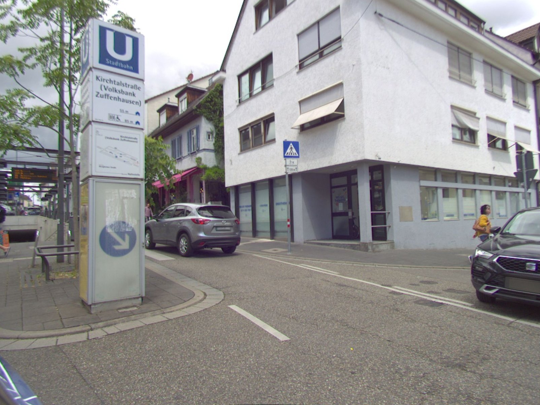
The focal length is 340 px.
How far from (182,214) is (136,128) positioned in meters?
5.57

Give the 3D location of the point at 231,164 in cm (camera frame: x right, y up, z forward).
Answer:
(-195, 187, 1718)

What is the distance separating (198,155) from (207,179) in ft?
4.98

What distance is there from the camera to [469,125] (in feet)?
50.7

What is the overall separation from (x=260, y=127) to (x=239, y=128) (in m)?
1.99

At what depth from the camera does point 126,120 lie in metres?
4.95

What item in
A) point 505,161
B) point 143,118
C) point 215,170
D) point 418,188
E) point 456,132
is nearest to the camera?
point 143,118

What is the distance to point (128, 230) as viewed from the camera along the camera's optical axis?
490 centimetres

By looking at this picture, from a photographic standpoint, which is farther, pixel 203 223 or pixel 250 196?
pixel 250 196

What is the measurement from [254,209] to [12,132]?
1064 centimetres

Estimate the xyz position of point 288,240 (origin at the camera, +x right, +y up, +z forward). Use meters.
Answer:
(0.78, -1.50, 13.84)

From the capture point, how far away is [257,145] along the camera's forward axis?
15.4 meters

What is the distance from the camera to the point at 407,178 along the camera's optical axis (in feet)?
40.5

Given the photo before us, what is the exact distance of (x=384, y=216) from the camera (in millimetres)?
12152

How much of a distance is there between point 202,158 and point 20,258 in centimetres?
1240

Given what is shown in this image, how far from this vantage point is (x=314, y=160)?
12.4 meters

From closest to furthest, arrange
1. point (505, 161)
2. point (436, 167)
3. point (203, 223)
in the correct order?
1. point (203, 223)
2. point (436, 167)
3. point (505, 161)

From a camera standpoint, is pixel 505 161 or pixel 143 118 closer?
pixel 143 118

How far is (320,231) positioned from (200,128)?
10718 mm

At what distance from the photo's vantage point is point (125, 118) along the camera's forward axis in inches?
194

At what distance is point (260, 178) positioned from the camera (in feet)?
51.6

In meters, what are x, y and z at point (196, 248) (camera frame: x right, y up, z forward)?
(-2.14, -1.31, 9.88)

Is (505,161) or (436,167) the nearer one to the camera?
(436,167)
